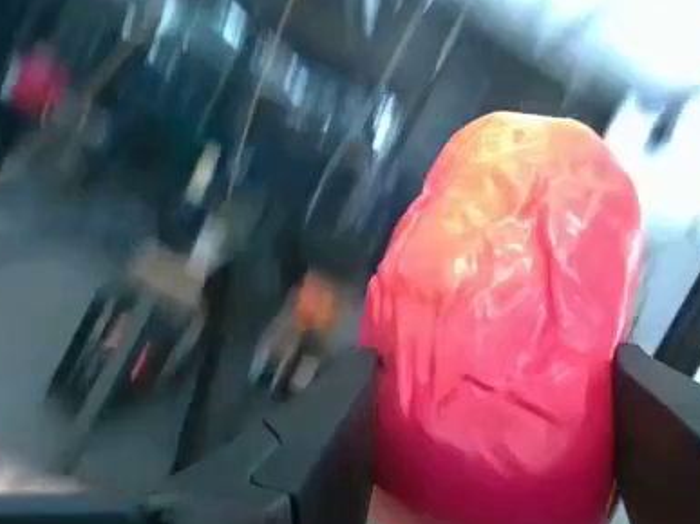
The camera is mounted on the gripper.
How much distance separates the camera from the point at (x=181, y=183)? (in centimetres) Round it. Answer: 461 cm
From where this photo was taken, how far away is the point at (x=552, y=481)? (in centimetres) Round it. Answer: 9 cm
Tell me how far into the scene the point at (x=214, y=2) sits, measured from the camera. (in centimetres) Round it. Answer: 455 cm
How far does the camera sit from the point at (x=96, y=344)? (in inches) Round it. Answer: 100 in
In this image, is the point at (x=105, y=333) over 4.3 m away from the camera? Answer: nope
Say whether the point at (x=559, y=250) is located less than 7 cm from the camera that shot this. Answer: nope
